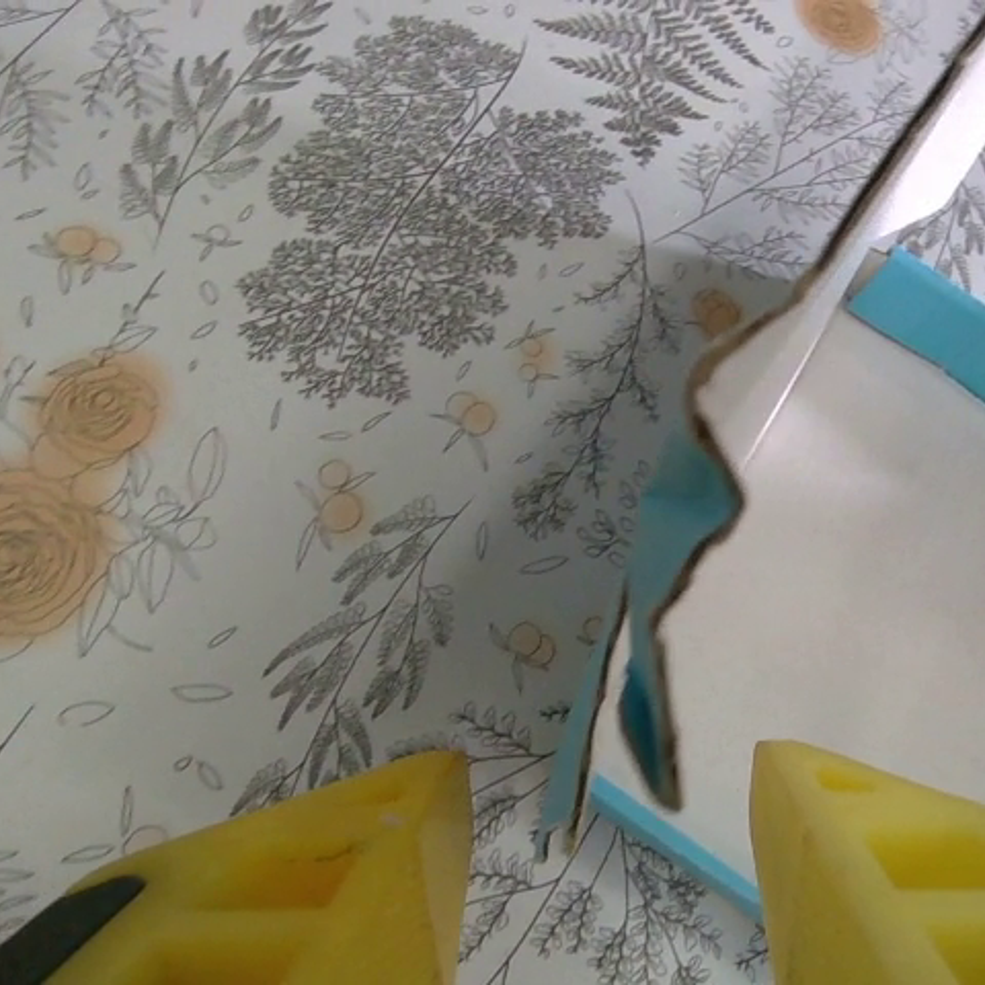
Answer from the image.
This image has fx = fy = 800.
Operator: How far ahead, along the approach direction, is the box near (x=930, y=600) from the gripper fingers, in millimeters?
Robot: It's 147 millimeters.
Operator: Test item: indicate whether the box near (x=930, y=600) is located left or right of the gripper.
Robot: Right, that's it.
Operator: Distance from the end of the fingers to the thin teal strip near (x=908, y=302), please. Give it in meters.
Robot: approx 0.230 meters
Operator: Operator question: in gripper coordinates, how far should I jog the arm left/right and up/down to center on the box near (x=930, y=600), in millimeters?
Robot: The in-plane displacement from the gripper axis to the box near (x=930, y=600) amounts to 105 millimeters to the right and 71 millimeters down.
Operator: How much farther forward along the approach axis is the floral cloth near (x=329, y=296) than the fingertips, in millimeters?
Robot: 169 millimeters from the fingertips.
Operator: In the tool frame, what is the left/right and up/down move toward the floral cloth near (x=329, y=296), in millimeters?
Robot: Shift 82 millimeters to the left and 21 millimeters up.
